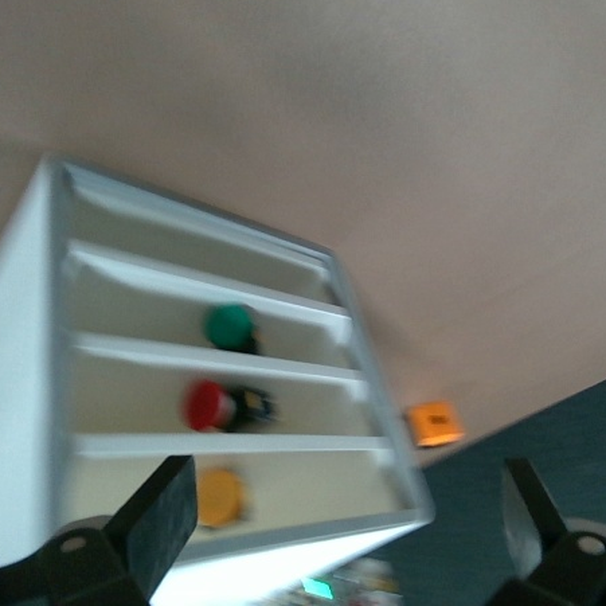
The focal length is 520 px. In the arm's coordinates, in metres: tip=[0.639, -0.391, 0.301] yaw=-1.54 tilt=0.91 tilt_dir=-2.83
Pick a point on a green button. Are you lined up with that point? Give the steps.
Green button: at (230, 325)
Going straight down, the gripper lands at: (196, 24)
Gap right in the image ≈ -0.047 m (as if seen from straight overhead; perspective puts the point's pixel right of the landing spot)
Gap up in the image ≈ -0.204 m
Image right, in the arm's axes = (cos(yaw), sin(yaw)) = (cos(-1.54), sin(-1.54)) = (0.031, -1.000)
Image up, in the arm's axes = (-sin(yaw), cos(yaw)) = (1.000, 0.031)
Move = gap right * image right + gap up * image up = -0.047 * (0.031, -1.000) + (-0.204) * (1.000, 0.031) = (-0.205, 0.041) m
New position = tip + move = (0.639, -0.391) + (-0.205, 0.041) = (0.434, -0.350) m
Length of the move = sqrt((-0.205)^2 + 0.041^2) = 0.209 m
Lined up (within 0.02 m)? 0.209 >= 0.02, so no
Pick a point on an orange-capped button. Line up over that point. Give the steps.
Orange-capped button: at (219, 496)
Going straight down, the gripper lands at: (196, 24)
Gap right in the image ≈ -0.085 m (as if seen from straight overhead; perspective puts the point's pixel right of the landing spot)
Gap up in the image ≈ -0.218 m
Image right, in the arm's axes = (cos(yaw), sin(yaw)) = (cos(-1.54), sin(-1.54)) = (0.031, -1.000)
Image up, in the arm's axes = (-sin(yaw), cos(yaw)) = (1.000, 0.031)
Move = gap right * image right + gap up * image up = -0.085 * (0.031, -1.000) + (-0.218) * (1.000, 0.031) = (-0.221, 0.078) m
New position = tip + move = (0.639, -0.391) + (-0.221, 0.078) = (0.418, -0.313) m
Length of the move = sqrt((-0.221)^2 + 0.078^2) = 0.234 m
Lined up already (within 0.02 m)? 0.234 >= 0.02, so no
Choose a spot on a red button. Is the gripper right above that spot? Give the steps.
Red button: at (210, 405)
Going straight down, the gripper lands at: (196, 24)
Gap right in the image ≈ -0.075 m (as if seen from straight overhead; perspective puts the point's pixel right of the landing spot)
Gap up in the image ≈ -0.201 m
Image right, in the arm's axes = (cos(yaw), sin(yaw)) = (cos(-1.54), sin(-1.54)) = (0.031, -1.000)
Image up, in the arm's axes = (-sin(yaw), cos(yaw)) = (1.000, 0.031)
Move = gap right * image right + gap up * image up = -0.075 * (0.031, -1.000) + (-0.201) * (1.000, 0.031) = (-0.203, 0.069) m
New position = tip + move = (0.639, -0.391) + (-0.203, 0.069) = (0.436, -0.322) m
Length of the move = sqrt((-0.203)^2 + 0.069^2) = 0.214 m
Lined up (within 0.02 m)? 0.214 >= 0.02, so no
